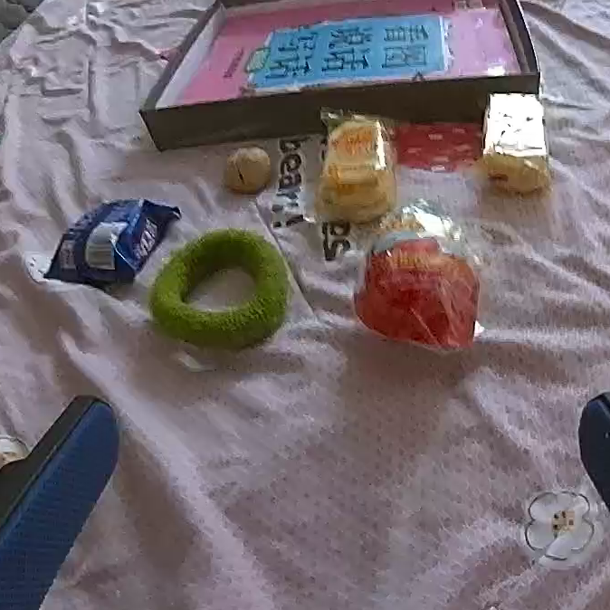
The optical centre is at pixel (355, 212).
Give the 3D coordinates of the blue snack packet relative to the camera origin, in centimetres, with the axis convention x right, y down, z forward.
Answer: (-14.4, 0.4, 30.9)
With axes x right, y down, z forward, give the vector in centimetres that goes from the camera to the small tan ball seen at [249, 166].
Answer: (-6.8, -4.7, 36.0)
camera frame is x right, y down, z forward. where is the yellow snack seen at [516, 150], in centimetres?
Answer: (9.3, -5.0, 30.4)
